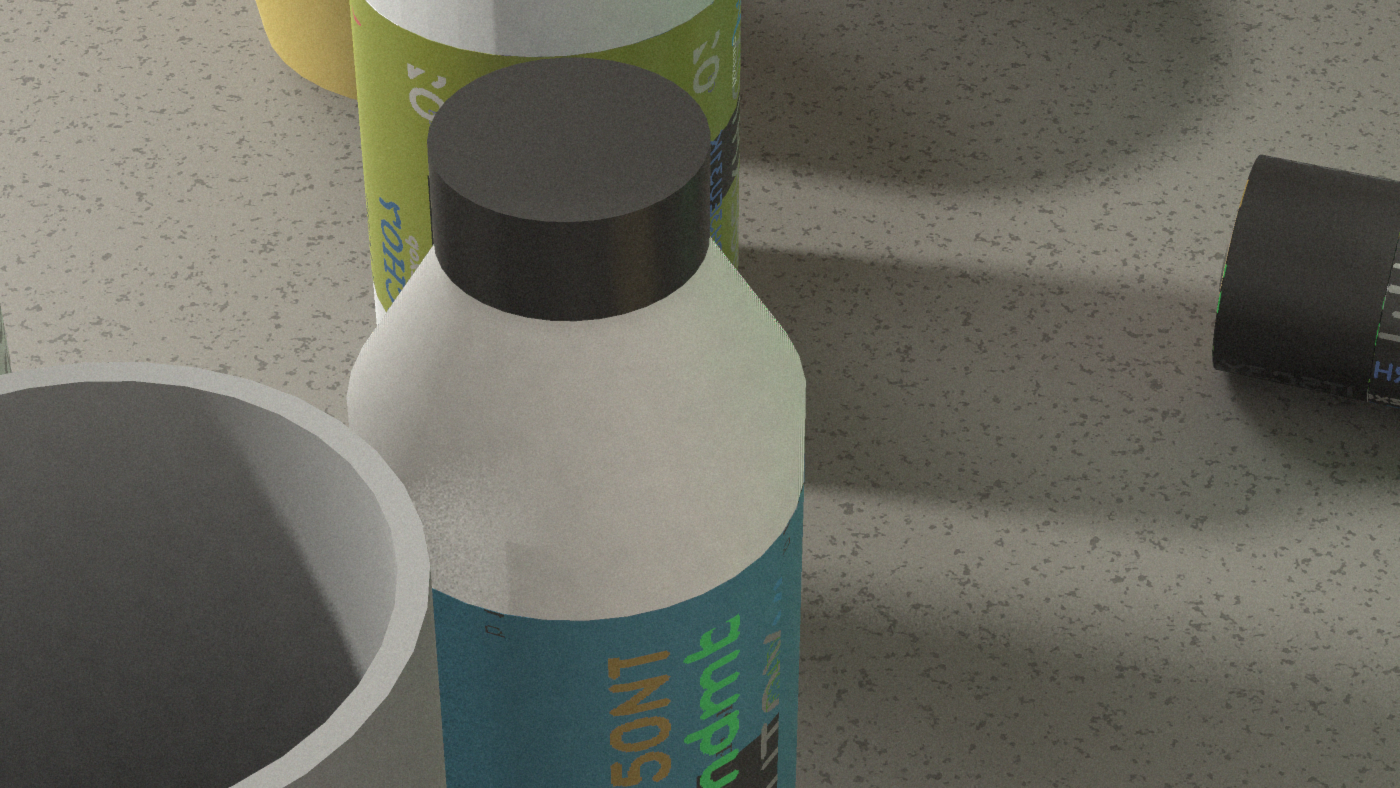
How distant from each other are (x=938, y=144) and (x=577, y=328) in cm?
20.5

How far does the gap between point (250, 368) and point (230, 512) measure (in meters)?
0.165

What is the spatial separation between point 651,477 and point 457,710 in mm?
41

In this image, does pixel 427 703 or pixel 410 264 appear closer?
pixel 427 703

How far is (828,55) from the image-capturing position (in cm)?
55.3

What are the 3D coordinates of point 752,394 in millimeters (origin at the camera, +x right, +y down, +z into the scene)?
(6, 0, 350)

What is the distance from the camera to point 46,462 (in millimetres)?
322

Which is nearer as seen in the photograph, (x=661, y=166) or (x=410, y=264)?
(x=661, y=166)

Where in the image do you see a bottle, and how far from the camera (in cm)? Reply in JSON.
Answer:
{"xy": [594, 445], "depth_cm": 34.0}

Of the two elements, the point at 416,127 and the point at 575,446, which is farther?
the point at 416,127

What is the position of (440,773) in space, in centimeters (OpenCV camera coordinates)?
(-2.5, 3.6, 30.7)

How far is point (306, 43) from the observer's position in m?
0.540

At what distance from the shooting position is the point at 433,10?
0.427 m

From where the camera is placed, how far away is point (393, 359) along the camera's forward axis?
35.1 cm

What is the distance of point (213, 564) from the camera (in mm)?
331

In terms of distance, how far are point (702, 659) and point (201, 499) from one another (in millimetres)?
64

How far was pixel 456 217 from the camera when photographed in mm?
334

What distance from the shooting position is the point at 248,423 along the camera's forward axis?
0.316 meters
